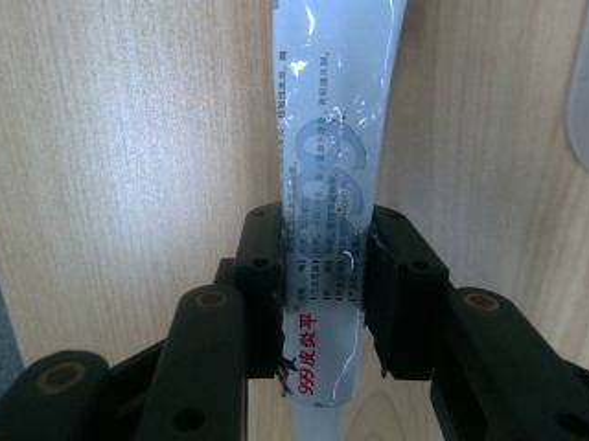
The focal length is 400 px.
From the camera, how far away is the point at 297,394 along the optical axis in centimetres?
10.2

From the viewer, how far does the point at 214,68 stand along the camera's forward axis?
0.109 meters

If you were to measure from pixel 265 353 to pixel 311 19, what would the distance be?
0.066 meters

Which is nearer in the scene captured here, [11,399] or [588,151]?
[11,399]

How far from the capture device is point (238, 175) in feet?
0.394

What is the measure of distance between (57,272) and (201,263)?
0.047 metres

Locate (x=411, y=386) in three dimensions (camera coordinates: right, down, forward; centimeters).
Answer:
(4.4, 6.3, 15.3)

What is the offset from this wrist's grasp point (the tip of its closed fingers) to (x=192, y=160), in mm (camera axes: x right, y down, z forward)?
(-36, -24, 5)

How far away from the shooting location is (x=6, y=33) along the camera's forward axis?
0.337ft

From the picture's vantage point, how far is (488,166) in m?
0.125

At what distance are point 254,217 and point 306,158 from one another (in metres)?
0.036

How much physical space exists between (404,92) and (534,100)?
0.039 meters

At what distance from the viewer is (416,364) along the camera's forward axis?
8.1cm

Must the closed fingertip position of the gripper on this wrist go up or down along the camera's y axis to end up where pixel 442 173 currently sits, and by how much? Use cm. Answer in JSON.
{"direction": "up", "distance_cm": 2.1}

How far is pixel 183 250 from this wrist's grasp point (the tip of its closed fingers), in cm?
4.4

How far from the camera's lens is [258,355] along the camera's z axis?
8.1cm

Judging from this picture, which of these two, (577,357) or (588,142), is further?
(577,357)

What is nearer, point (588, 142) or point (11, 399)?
point (11, 399)

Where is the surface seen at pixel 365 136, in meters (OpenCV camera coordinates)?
(0.014, -0.017, 0.083)

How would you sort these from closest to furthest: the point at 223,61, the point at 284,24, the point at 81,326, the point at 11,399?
1. the point at 11,399
2. the point at 284,24
3. the point at 223,61
4. the point at 81,326

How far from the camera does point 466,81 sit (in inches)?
4.53

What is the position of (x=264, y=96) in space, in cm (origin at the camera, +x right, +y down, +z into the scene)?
(-0.9, -3.5, 11.3)

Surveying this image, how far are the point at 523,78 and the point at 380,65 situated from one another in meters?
0.063

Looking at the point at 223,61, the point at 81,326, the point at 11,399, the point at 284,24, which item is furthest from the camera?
the point at 81,326

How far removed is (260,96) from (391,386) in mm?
116

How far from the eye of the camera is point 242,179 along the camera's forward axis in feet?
0.396

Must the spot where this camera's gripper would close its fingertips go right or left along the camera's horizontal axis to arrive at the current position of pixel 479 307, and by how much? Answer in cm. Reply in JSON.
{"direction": "right", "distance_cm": 2.7}
